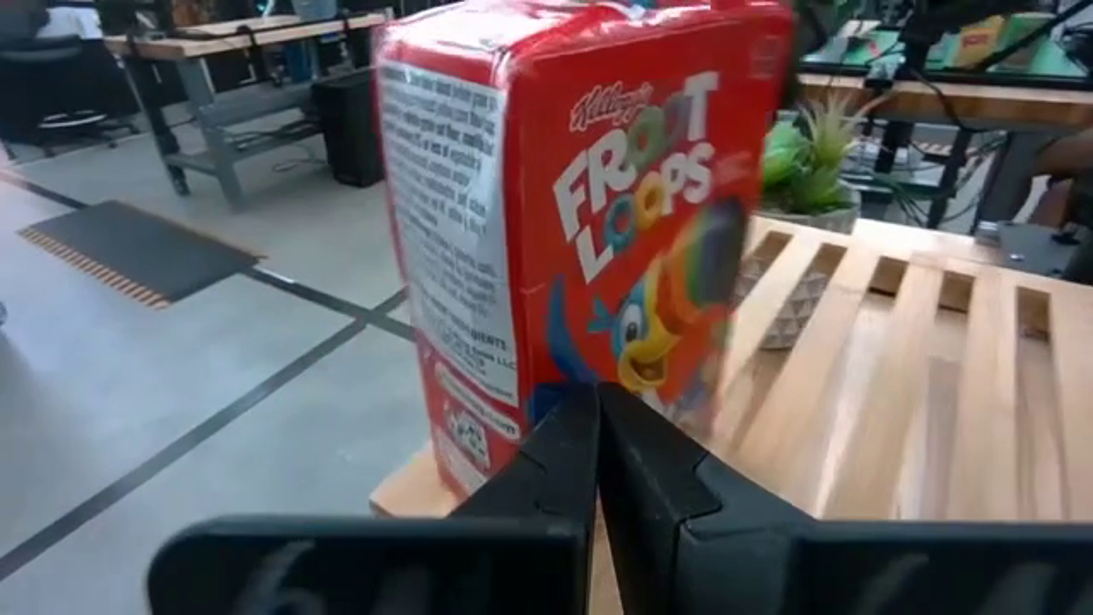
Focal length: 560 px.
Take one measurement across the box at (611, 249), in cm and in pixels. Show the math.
Real span ≈ 8.4 cm
Edges: (397, 249), (742, 249)
Span in pixels = 742 - 397 = 345 px
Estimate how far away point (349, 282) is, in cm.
210.8
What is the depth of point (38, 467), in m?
1.380
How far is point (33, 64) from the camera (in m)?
3.105
